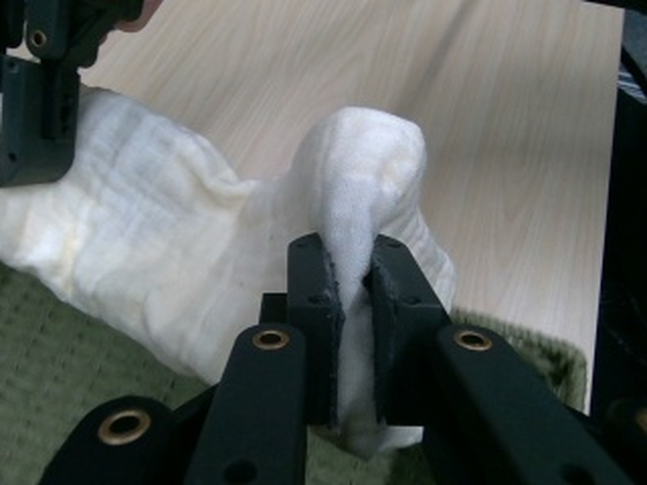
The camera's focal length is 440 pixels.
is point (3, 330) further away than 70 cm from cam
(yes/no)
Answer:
no
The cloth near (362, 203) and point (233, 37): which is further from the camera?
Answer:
point (233, 37)
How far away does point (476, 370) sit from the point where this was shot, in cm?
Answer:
about 6.4 cm
